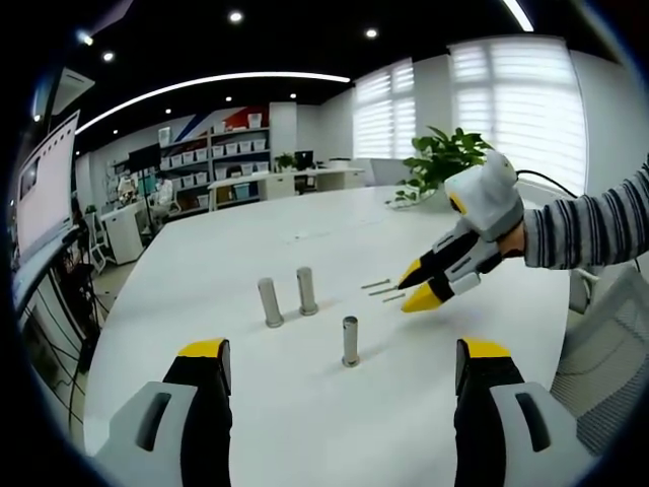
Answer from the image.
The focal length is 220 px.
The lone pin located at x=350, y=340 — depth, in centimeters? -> 19.1 cm.
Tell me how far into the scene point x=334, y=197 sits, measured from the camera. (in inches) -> 41.4 in.
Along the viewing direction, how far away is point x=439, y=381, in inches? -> 6.8 in.
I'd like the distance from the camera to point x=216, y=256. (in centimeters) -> 45.9 cm.
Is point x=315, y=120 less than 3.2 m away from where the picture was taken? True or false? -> False.
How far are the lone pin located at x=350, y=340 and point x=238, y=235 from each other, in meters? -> 0.508 m.
